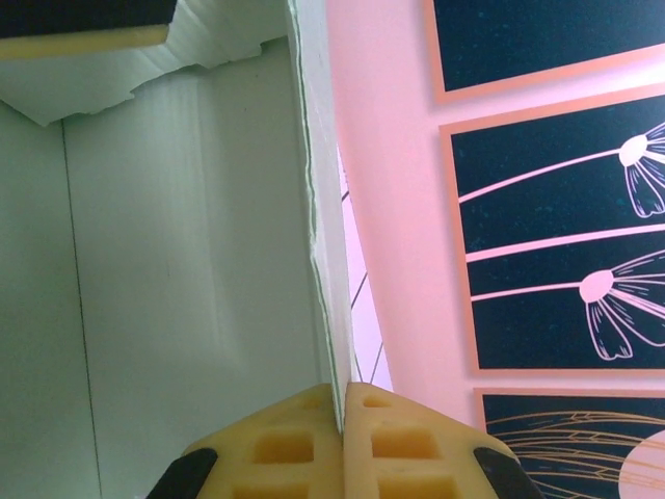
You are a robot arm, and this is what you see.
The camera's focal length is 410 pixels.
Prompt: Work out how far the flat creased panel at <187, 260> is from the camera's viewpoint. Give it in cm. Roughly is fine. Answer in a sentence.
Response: The range from the camera to the flat creased panel at <187, 260> is 15 cm.

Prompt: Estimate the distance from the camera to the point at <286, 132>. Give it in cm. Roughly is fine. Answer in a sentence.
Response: The estimated depth of the point at <286, 132> from the camera is 14 cm.

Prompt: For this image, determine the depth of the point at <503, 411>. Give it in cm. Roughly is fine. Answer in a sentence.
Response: The range from the camera to the point at <503, 411> is 56 cm.

